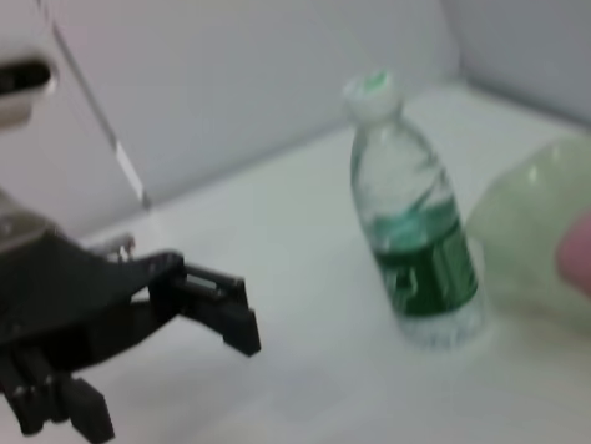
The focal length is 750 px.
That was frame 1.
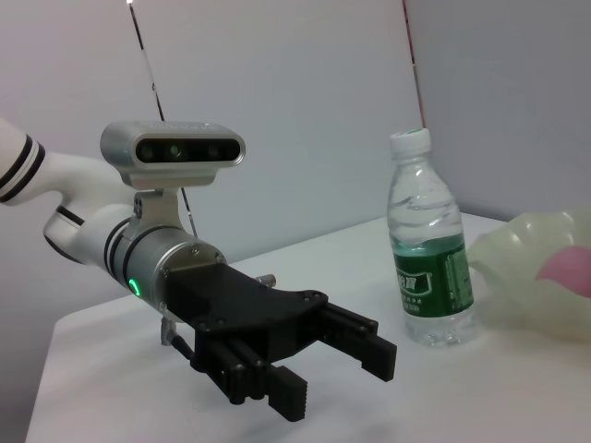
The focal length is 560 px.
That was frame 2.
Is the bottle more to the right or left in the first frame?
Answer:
right
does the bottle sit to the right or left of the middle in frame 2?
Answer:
right
